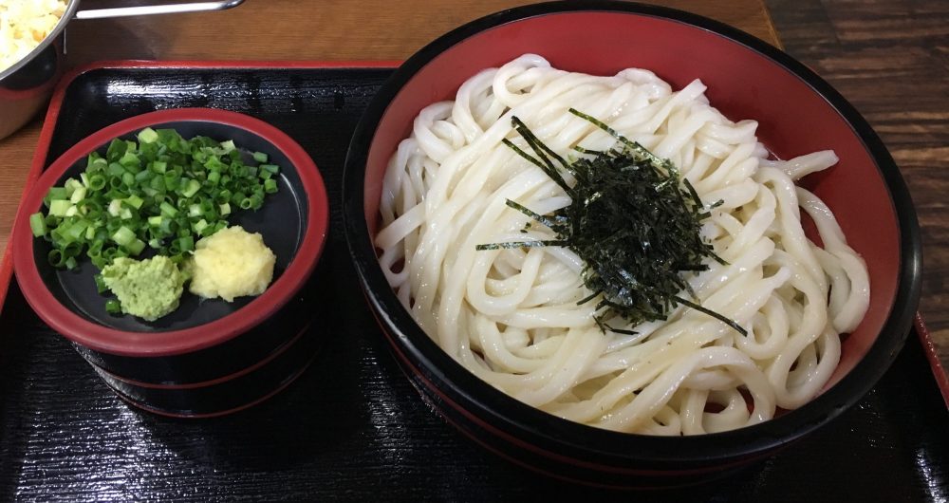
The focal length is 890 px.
How wide is the black and red condiment bowl at (199, 327) from the gripper's point of view in metres? Leave out the unit. 0.114
Estimate the distance between the camera and the bowl rim at (185, 335). Answer in metres. Leave out the unit. 0.303
Can I get the width of the bowl rim at (185, 335) in metres? Leave out the unit. 0.115
What distance is the black and red condiment bowl at (199, 327) from the camera at in metres? Leave out the unit. 0.306
